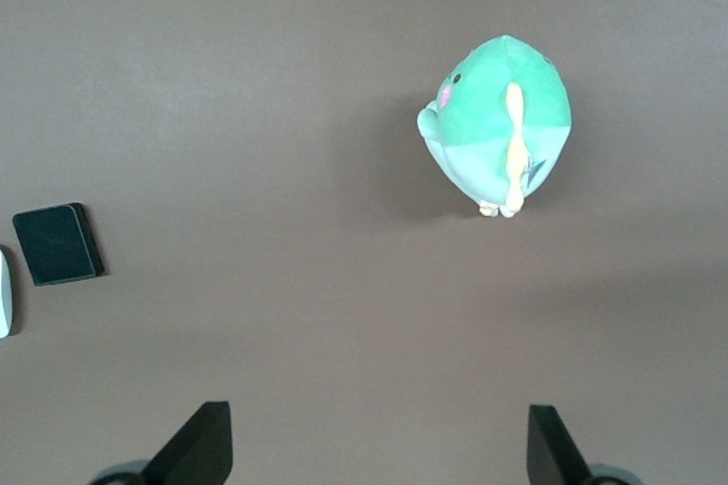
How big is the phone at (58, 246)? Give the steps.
Physical size ~ 8.4 cm
Edge pixels: (46, 208), (70, 281)
Apparent size = sqrt((70 - 46)**2 + (281 - 208)**2) = 77 px
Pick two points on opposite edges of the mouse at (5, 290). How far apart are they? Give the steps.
Physical size ~ 9.6 cm
Edge pixels: (5, 256), (5, 337)
Apparent size = 337 - 256 = 81 px
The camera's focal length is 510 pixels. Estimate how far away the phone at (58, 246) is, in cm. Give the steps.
Distance from the camera = focal length * physical size / apparent size = 510 * 8.4 / 77 = 55.6 cm
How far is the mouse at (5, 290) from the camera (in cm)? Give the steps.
Distance from the camera = focal length * physical size / apparent size = 510 * 9.6 / 81 = 60.4 cm
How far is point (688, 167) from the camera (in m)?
0.548
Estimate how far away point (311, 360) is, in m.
0.595
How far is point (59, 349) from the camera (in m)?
0.593
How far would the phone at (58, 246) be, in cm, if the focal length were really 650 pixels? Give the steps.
Distance from the camera = focal length * physical size / apparent size = 650 * 8.4 / 77 = 70.9 cm
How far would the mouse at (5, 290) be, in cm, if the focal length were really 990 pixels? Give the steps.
Distance from the camera = focal length * physical size / apparent size = 990 * 9.6 / 81 = 117.3 cm
